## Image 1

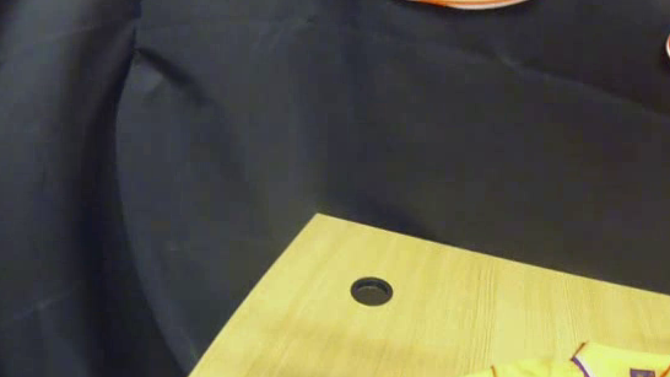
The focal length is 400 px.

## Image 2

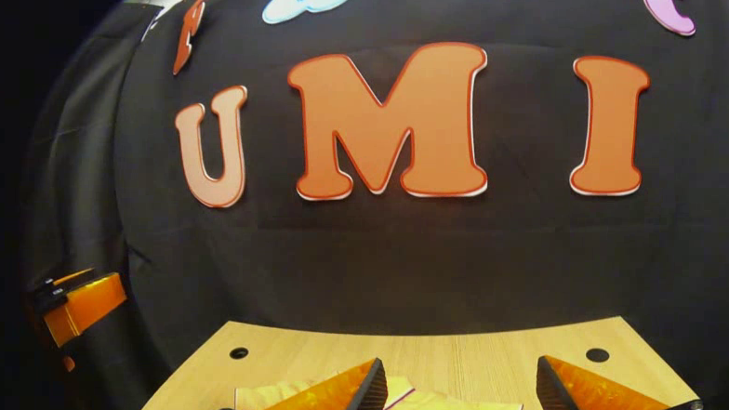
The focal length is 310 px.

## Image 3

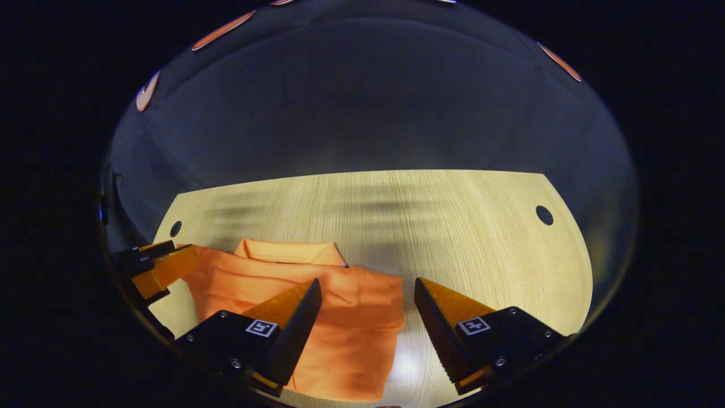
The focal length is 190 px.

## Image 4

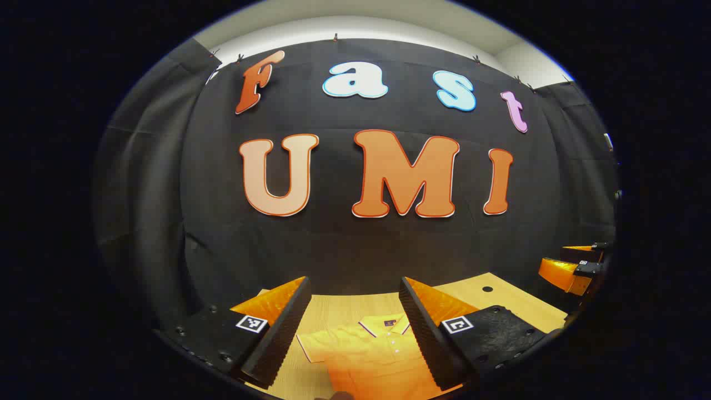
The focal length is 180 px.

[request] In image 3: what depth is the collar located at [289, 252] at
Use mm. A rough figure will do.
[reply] around 233 mm
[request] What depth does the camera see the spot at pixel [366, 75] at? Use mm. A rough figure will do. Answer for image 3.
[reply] around 167 mm
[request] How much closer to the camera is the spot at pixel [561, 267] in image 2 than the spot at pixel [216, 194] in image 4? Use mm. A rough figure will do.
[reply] 83 mm
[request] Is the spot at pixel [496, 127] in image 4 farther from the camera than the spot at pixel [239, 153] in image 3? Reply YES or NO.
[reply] YES
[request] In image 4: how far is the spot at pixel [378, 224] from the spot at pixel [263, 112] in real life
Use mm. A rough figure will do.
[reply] around 676 mm
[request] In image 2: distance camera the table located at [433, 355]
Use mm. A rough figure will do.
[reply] around 558 mm
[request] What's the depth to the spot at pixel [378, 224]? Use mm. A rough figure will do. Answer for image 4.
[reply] around 620 mm
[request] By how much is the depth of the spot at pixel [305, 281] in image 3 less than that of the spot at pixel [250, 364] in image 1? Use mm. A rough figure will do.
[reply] 187 mm
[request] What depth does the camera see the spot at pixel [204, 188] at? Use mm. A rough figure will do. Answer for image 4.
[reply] around 538 mm
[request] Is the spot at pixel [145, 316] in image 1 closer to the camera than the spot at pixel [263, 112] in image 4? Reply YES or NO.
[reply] NO
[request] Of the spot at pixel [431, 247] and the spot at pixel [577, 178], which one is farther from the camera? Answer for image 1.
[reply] the spot at pixel [431, 247]
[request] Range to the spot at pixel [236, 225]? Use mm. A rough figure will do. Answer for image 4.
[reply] around 625 mm
